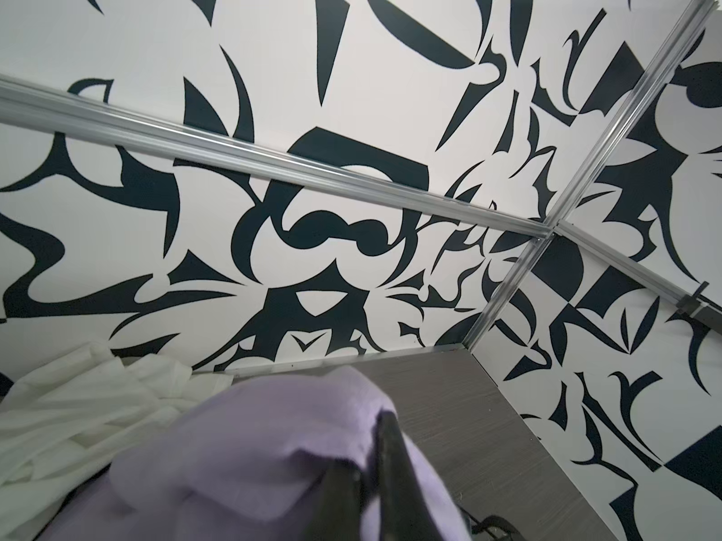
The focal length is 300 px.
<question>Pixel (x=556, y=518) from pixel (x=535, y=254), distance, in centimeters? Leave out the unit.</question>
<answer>57.7</answer>
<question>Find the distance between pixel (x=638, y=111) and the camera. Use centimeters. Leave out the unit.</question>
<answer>68.7</answer>
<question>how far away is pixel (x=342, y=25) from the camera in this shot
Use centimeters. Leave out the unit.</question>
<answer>37.0</answer>
